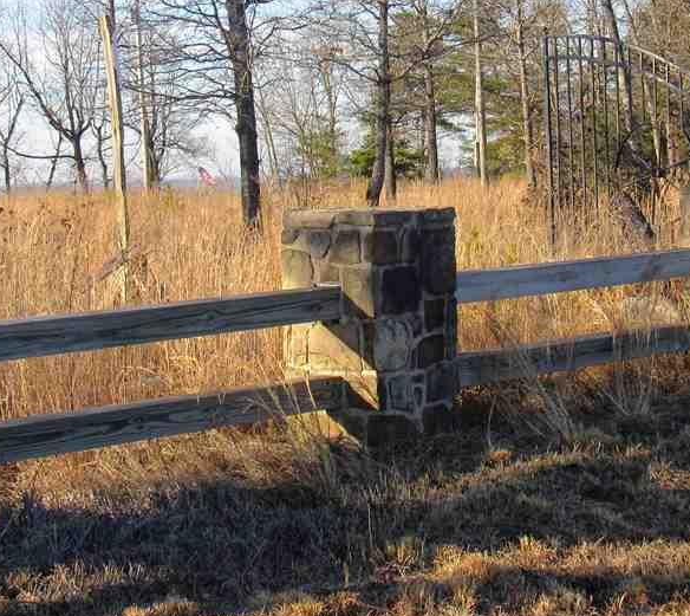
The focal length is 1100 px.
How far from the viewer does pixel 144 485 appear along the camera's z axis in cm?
466

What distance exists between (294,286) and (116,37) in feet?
27.5

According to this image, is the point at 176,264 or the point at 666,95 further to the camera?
the point at 666,95

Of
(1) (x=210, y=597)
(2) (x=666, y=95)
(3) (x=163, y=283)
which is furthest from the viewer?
(2) (x=666, y=95)

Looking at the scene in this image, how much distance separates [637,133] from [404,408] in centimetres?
729

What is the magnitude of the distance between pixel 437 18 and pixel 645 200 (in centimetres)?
759

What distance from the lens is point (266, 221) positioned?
11822mm

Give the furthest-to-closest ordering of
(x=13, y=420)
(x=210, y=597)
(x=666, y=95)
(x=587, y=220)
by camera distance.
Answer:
1. (x=666, y=95)
2. (x=587, y=220)
3. (x=13, y=420)
4. (x=210, y=597)

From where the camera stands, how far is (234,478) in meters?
4.82

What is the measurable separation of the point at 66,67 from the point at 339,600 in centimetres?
2921

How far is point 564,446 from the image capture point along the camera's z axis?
5418 millimetres

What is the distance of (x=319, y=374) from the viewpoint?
548 cm

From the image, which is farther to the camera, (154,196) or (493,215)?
(154,196)

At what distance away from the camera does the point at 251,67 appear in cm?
1294

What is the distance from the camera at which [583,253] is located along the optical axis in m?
8.07

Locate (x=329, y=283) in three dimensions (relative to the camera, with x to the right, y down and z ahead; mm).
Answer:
(-79, -124, 5402)

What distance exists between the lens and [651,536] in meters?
4.32

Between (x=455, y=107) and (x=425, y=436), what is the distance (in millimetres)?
30760

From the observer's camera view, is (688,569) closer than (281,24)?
Yes

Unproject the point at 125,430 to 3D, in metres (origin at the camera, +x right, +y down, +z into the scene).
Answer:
(-0.93, 0.52, 4.65)

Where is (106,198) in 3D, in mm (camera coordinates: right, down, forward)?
(-3376, -1557, 15374)

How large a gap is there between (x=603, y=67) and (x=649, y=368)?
14.6ft

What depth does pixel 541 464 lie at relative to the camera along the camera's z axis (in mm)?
5109
